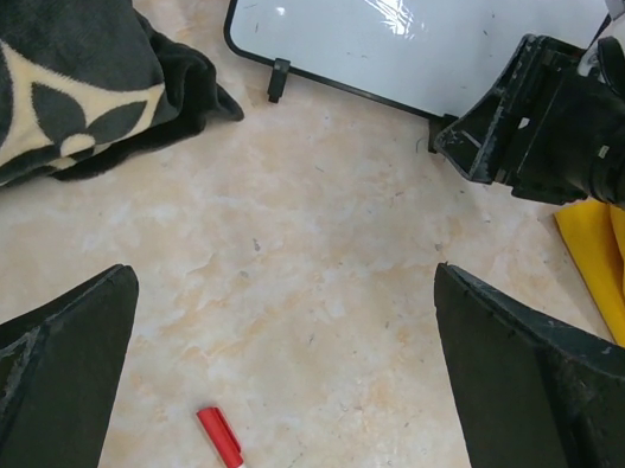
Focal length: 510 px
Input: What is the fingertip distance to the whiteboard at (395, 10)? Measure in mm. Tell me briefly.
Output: About 336 millimetres from the whiteboard.
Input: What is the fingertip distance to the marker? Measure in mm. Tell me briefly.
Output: About 216 millimetres from the marker.
